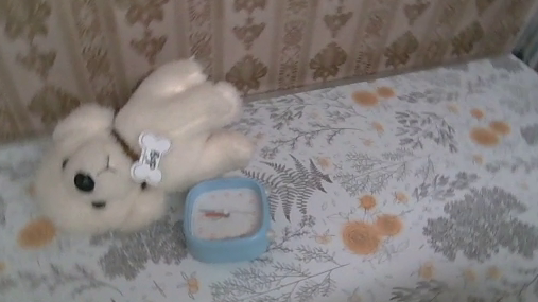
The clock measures 8.9 cm across.
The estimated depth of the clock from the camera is 45.0 cm.
